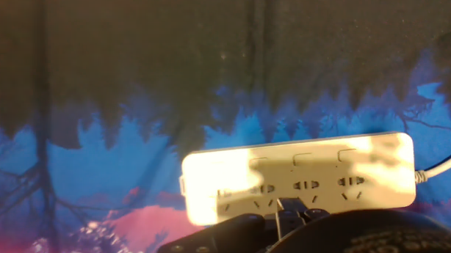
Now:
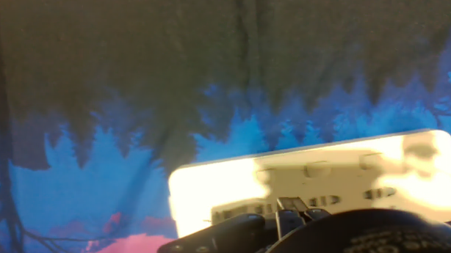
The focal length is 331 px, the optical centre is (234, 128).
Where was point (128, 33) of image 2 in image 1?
[154, 38]
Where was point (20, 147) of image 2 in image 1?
[57, 129]
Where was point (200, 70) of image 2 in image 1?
[212, 73]
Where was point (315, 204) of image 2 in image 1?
[299, 188]
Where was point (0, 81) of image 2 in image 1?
[42, 73]
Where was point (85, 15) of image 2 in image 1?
[118, 21]
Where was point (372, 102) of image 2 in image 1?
[353, 107]
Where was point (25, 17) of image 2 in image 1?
[66, 19]
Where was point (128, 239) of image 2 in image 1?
[143, 209]
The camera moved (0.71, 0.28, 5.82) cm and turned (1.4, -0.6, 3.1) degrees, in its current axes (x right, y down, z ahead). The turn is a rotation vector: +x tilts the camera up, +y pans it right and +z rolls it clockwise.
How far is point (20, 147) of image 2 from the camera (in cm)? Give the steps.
Match in image 1: (57, 129)
Lens distortion: small
Corrected for the turn = (57, 129) rotated by (-1.4, 0.6, -3.1) degrees = (62, 146)
Disparity in x = 62 - 20 = 42 px
Pixels from centre = 62 - 234 = -172 px
Depth = (focal length × move right - pixels from centre × move ahead) / disparity = (331 × 0.71 - (-172) × 5.82) / 42 = (235.01 - (-1001.04)) / 42 = 1236.05 / 42 = 29.4 cm
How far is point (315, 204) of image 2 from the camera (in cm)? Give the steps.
Match in image 1: (299, 188)
Lens distortion: small
Corrected for the turn = (299, 188) rotated by (-1.4, 0.6, -3.1) degrees = (306, 193)
Disparity in y = 193 - 204 = -11 px
Pixels from centre = 193 - 128 = 65 px
Depth = (focal length × move down - pixels from centre × move ahead) / disparity = (331 × 0.28 - 65 × 5.82) / (-11) = (92.68 - 378.3) / (-11) = -285.62 / (-11) = 26.0 cm
